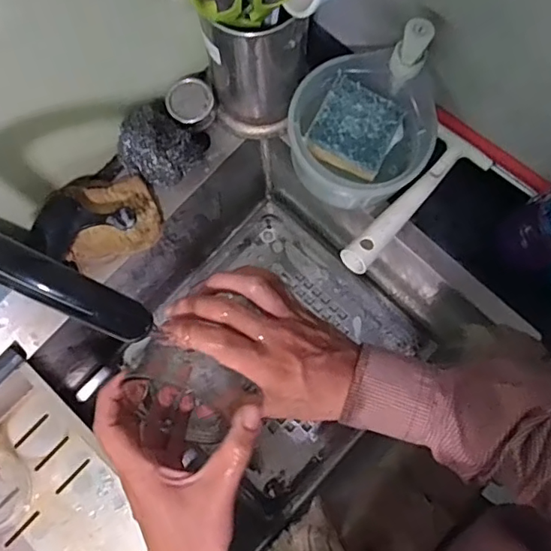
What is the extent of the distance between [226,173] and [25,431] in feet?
1.194

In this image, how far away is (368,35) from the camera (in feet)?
1.842

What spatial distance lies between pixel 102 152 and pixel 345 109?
0.260 metres

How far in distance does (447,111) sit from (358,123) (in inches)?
4.24

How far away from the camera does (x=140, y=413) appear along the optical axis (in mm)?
421

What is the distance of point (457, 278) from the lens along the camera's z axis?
0.566 m

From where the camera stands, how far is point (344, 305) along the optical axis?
0.750 m

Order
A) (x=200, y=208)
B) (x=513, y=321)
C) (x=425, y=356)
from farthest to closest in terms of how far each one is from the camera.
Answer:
(x=425, y=356)
(x=200, y=208)
(x=513, y=321)

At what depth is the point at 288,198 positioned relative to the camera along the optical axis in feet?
2.485

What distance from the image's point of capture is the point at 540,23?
1.351 feet

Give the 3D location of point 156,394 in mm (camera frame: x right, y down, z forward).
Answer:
(-97, 97, 440)

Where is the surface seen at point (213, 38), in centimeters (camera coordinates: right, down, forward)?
(-5.4, -20.6, 47.0)

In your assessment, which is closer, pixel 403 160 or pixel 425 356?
pixel 403 160

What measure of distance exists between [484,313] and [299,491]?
34.5 cm

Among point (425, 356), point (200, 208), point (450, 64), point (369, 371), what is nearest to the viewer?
point (369, 371)

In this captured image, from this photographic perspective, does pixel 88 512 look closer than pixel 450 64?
No

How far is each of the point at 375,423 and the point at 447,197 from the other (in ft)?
0.965

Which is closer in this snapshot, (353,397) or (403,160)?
(353,397)

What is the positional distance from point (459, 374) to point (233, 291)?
0.182 m

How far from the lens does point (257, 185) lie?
732 mm

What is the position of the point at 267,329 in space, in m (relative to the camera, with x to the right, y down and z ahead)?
(-0.006, 0.039, 0.389)

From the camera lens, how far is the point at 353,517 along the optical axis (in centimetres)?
53.0

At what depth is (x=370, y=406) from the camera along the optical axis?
404 mm
